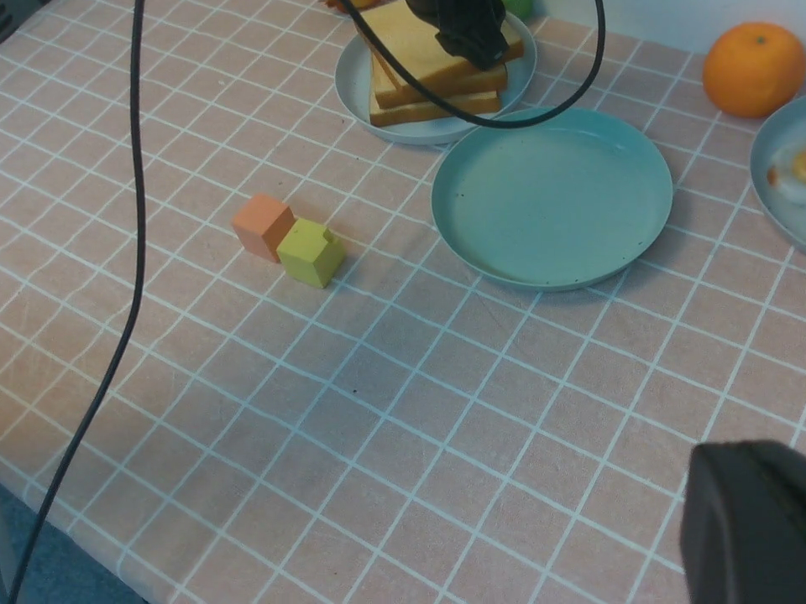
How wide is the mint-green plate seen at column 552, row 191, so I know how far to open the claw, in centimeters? Approximately 18.9 cm
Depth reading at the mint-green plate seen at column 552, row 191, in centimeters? Approximately 63.3 cm
